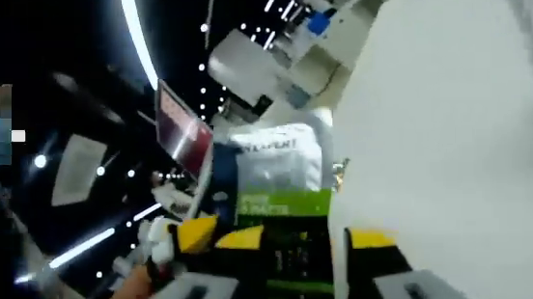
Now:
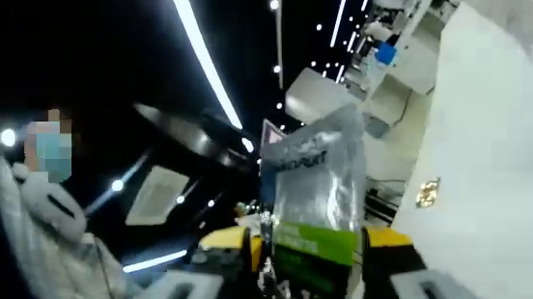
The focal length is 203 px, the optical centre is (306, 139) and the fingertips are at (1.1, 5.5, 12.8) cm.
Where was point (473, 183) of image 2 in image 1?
[393, 174]
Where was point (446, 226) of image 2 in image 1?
[354, 214]
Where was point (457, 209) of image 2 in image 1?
[370, 198]
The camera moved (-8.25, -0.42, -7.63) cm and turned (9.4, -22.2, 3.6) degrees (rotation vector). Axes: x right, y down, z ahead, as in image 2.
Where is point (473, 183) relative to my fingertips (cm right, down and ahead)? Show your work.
Same point in image 1: (393, 174)
Lens distortion: too large to triangulate
Depth ≈ 22.8 cm
Right of the camera ≈ 25.8 cm
Down from the camera ≈ 6.9 cm
Offset = (right, down, depth) - fingertips = (25.8, 6.9, 22.8) - (1.1, 5.5, 12.8) = (24.7, 1.4, 10.0) cm
Between the fingers? no
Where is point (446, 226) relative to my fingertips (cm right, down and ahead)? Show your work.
Same point in image 1: (354, 214)
Lens distortion: too large to triangulate
Depth ≈ 24.1 cm
Right of the camera ≈ 22.1 cm
Down from the camera ≈ 13.7 cm
Offset = (right, down, depth) - fingertips = (22.1, 13.7, 24.1) - (1.1, 5.5, 12.8) = (21.0, 8.2, 11.3) cm
Between the fingers? no
